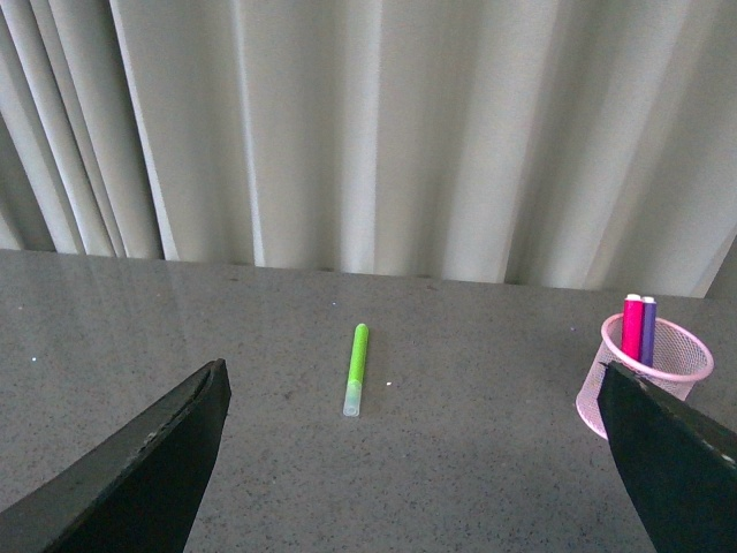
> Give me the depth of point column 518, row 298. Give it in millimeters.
647 millimeters, roughly.
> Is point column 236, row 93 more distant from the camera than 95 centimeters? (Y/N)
N
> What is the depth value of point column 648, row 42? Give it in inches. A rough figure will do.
About 19 inches from the camera.
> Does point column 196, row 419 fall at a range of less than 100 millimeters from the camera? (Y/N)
Y
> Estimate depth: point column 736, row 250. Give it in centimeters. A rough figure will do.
I'd estimate 64 centimeters.
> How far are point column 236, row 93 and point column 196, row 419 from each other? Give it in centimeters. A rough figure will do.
Around 56 centimeters.
